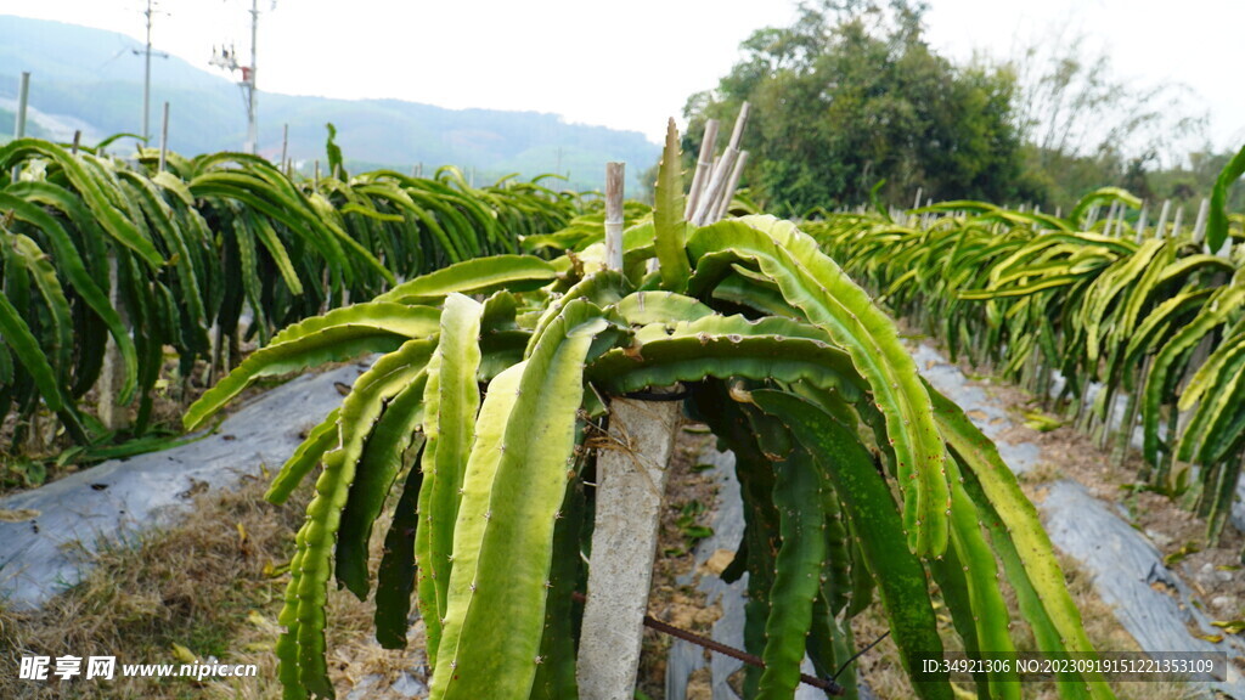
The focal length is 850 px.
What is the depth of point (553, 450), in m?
0.921
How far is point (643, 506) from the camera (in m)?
1.260
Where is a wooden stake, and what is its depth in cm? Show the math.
Pixel: (614, 214)
Edges: (613, 269), (614, 163)
Apparent size = √((614 − 613)² + (269 − 163)²) = 106 px
Actual size ≈ 16.0 cm
Depth = focal length × actual size ÷ apparent size = 850 × 16.0 ÷ 106 = 128.3 cm
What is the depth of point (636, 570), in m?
1.270
